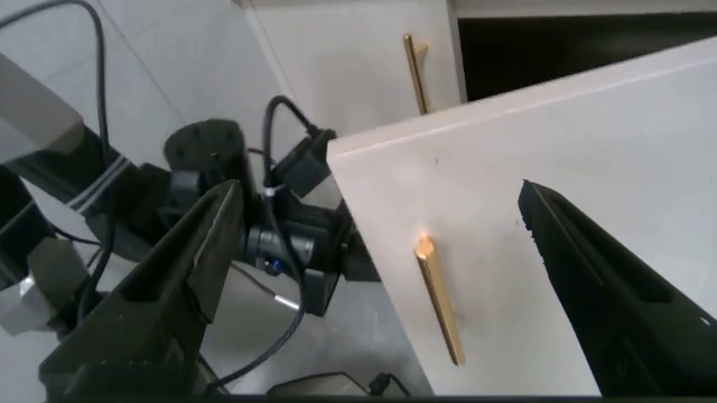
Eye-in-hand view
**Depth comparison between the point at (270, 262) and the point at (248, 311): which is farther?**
The point at (248, 311)

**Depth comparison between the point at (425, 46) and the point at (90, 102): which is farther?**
The point at (90, 102)

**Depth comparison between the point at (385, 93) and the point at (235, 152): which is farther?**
The point at (385, 93)

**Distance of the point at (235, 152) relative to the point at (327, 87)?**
42.9 cm

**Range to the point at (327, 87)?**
67.6 cm

